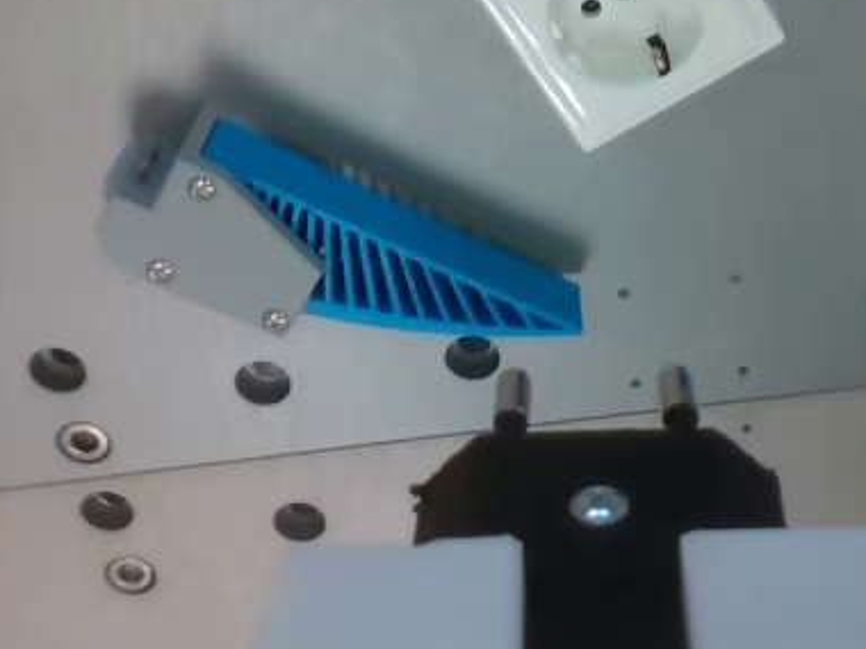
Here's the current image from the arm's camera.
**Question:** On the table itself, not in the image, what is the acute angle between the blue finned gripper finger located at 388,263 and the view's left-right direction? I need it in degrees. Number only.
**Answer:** 28

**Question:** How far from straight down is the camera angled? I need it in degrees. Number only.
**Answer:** 34

